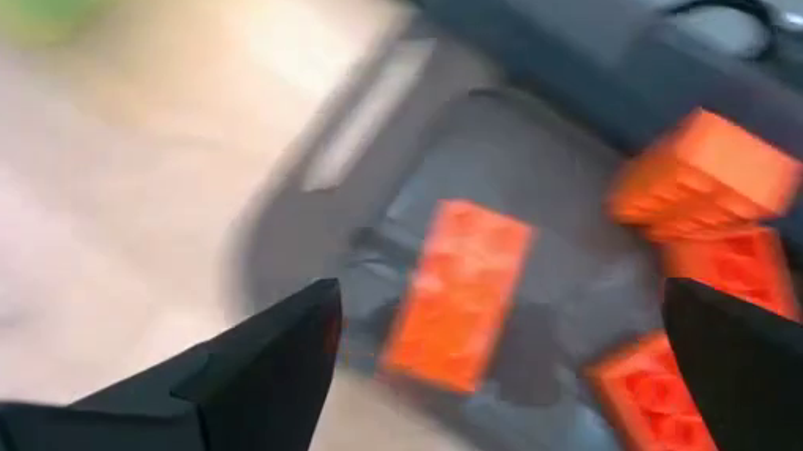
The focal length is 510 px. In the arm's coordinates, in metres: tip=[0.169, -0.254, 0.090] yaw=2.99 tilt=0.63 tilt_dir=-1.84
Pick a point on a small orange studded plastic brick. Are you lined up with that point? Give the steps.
Small orange studded plastic brick: at (444, 336)
Spot straight below the gripper: (480, 309)
Gap right in the picture ≈ -0.010 m
Gap up in the picture ≈ -0.008 m
Picture right, in the arm's axes = (cos(yaw), sin(yaw)) = (cos(2.99), sin(2.99)) = (-0.989, 0.151)
Picture up, in the arm's axes = (-sin(yaw), cos(yaw)) = (-0.151, -0.989)
Move = gap right * picture right + gap up * picture up = -0.010 * (-0.989, 0.151) + (-0.008) * (-0.151, -0.989) = (0.011, 0.006) m
Goal = tip + move = (0.169, -0.254) + (0.011, 0.006) = (0.180, -0.248) m
Distance to move = sqrt(0.011^2 + 0.006^2) = 0.013 m
Lined up (within 0.02 m)? 0.013 < 0.02, so yes
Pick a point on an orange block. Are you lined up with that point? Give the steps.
Orange block: at (710, 178)
Spot straight below the gripper: (480, 309)
Gap right in the picture ≈ 0.070 m
Gap up in the picture ≈ 0.039 m
Picture right, in the arm's axes = (cos(yaw), sin(yaw)) = (cos(2.99), sin(2.99)) = (-0.989, 0.151)
Picture up, in the arm's axes = (-sin(yaw), cos(yaw)) = (-0.151, -0.989)
Move = gap right * picture right + gap up * picture up = 0.070 * (-0.989, 0.151) + 0.039 * (-0.151, -0.989) = (-0.075, -0.028) m
Goal = tip + move = (0.169, -0.254) + (-0.075, -0.028) = (0.094, -0.282) m
Distance to move = sqrt((-0.075)^2 + (-0.028)^2) = 0.080 m
Lined up (within 0.02 m)? 0.080 >= 0.02, so no
